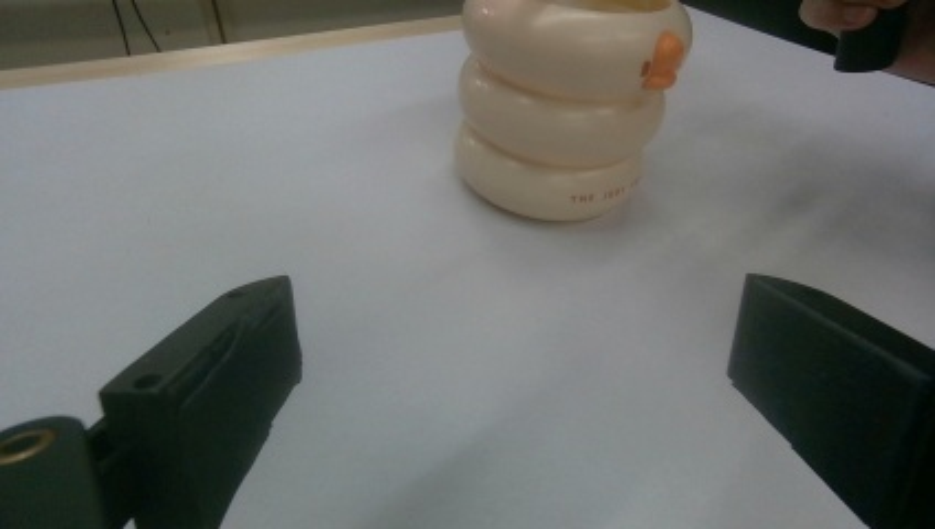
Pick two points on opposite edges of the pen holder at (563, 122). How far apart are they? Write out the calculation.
Actual size ≈ 9.3 cm
Opposite edges: (464, 110), (664, 110)
Size in the image = 664 − 464 = 200 px
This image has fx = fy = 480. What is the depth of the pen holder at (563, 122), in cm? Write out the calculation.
Depth = focal length × actual size / size in the image = 480 × 9.3 / 200 = 22.3 cm
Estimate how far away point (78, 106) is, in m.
0.290
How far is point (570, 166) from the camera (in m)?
0.220
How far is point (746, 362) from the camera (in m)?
0.087
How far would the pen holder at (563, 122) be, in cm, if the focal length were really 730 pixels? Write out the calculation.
Depth = focal length × actual size / size in the image = 730 × 9.3 / 200 = 33.9 cm
